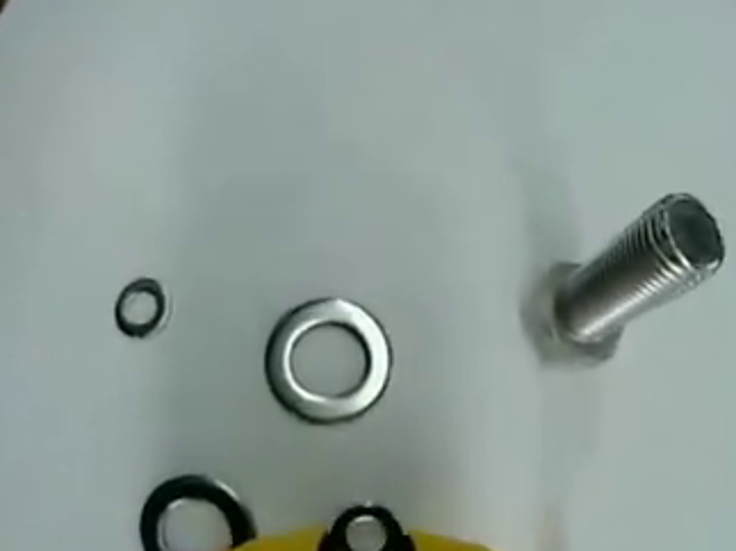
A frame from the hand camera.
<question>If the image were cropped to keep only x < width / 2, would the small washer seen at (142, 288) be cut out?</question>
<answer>no</answer>
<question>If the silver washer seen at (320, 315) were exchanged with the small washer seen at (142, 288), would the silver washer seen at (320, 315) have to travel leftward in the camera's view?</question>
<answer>yes</answer>
